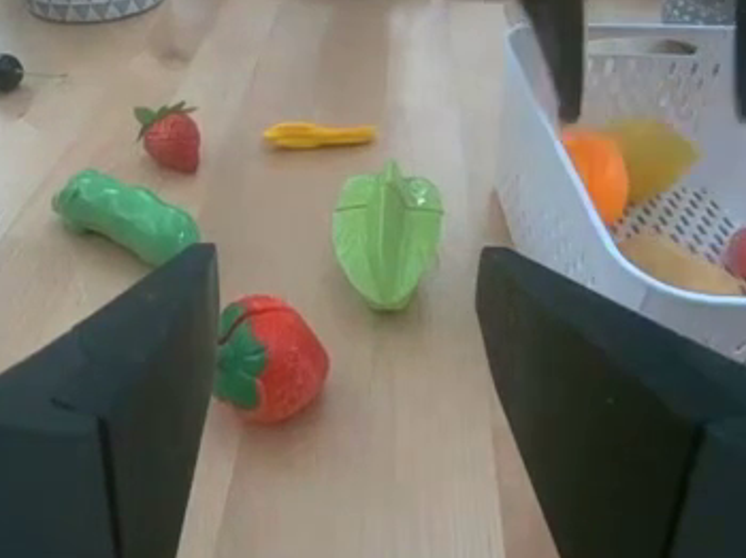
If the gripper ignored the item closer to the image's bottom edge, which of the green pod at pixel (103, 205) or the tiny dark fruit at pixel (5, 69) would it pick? The tiny dark fruit.
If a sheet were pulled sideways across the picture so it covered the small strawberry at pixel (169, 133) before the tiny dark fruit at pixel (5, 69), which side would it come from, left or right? Right.
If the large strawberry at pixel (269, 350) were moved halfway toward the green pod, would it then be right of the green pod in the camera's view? Yes.
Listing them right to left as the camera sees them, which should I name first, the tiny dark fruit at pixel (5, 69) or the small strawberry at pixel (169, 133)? The small strawberry.
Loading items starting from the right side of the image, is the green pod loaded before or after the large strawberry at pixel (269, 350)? After.
